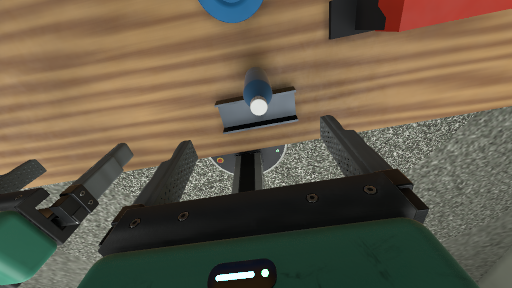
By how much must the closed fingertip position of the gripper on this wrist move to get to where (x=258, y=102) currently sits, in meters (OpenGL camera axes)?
(0.005, 0.064, -0.150)

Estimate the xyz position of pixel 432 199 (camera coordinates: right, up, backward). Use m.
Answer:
(1.905, -0.599, -2.030)

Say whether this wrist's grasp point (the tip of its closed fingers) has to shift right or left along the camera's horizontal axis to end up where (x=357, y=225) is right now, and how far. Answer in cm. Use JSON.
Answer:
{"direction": "right", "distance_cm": 3.2}

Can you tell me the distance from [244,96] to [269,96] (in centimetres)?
5.0

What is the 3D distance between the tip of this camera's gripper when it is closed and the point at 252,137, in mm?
438

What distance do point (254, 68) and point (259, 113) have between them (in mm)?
196

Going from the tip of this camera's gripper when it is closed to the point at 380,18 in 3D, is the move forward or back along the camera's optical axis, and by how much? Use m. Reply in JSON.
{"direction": "forward", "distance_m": 0.182}

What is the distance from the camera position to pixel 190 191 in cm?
189.1

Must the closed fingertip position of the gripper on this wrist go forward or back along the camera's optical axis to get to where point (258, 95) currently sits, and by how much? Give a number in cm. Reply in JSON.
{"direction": "forward", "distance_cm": 16.3}

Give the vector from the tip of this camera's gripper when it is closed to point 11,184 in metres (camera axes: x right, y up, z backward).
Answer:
(-0.271, -0.050, -0.044)

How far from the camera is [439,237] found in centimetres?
241.0

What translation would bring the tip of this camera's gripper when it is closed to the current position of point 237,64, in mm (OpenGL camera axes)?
(-48, 201, -323)

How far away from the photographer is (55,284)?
9.328 ft

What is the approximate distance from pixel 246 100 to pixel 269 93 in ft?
0.153

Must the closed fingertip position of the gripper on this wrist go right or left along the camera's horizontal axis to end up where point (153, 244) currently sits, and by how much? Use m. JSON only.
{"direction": "left", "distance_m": 0.036}

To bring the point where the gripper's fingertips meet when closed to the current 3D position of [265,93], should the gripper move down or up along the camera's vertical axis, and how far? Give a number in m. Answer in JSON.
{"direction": "up", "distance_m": 0.089}

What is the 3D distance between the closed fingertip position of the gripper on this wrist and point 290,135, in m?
0.451

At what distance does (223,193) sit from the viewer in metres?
1.915

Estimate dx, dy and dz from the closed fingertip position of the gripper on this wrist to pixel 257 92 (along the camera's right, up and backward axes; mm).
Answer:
(3, 89, -178)

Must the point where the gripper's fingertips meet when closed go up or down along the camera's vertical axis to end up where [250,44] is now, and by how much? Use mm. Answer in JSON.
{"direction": "up", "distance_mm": 241}
